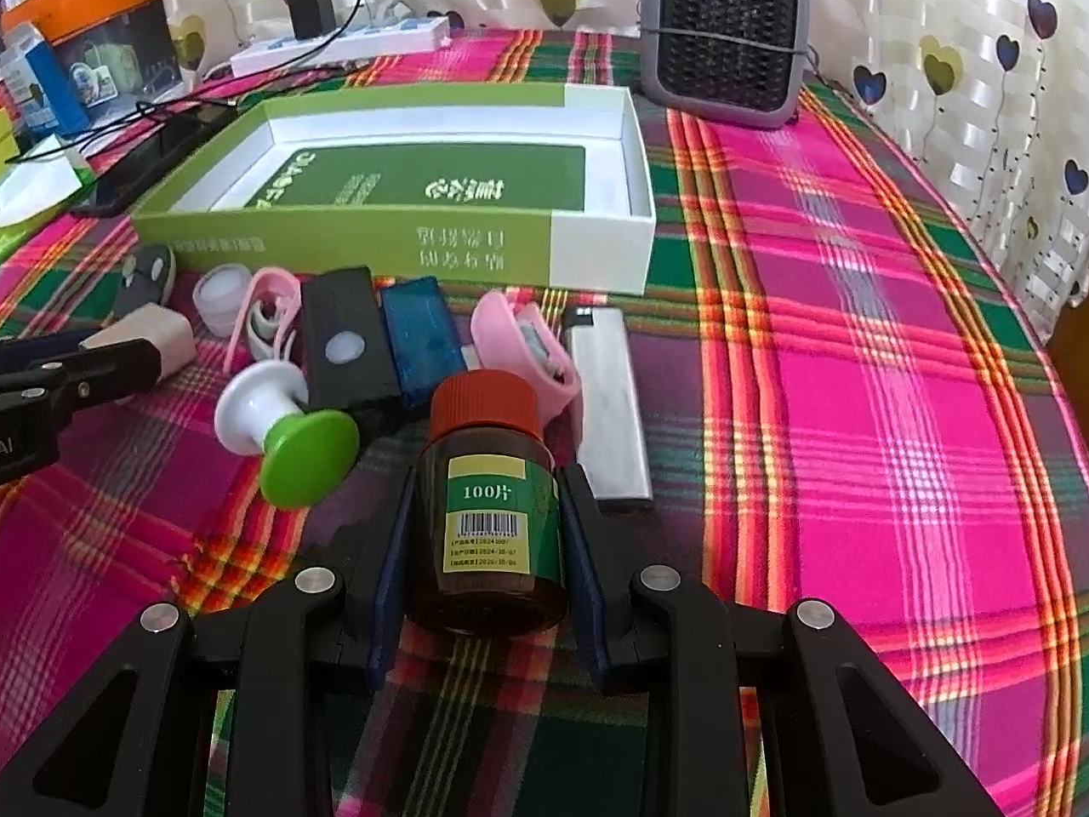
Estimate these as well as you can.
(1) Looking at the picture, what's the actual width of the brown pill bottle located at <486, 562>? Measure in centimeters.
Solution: Roughly 2.8 cm.
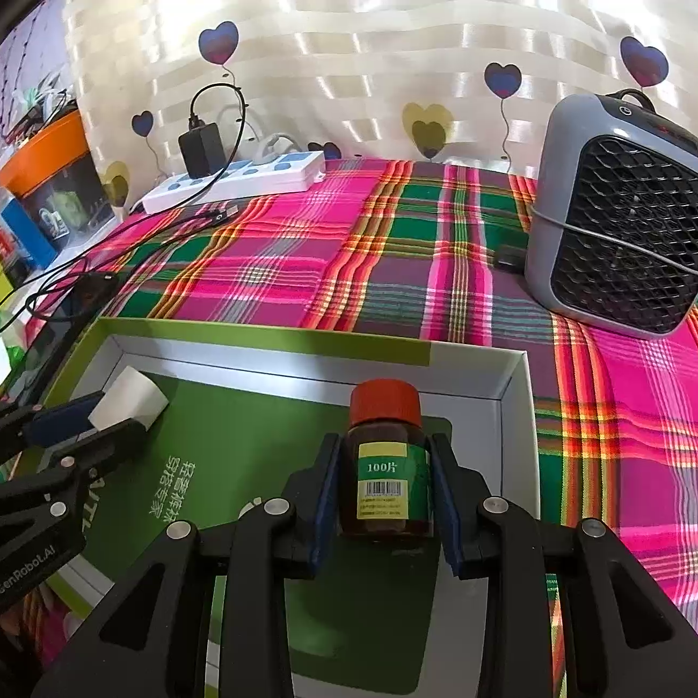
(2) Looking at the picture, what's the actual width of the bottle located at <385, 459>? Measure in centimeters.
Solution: Roughly 2.7 cm.
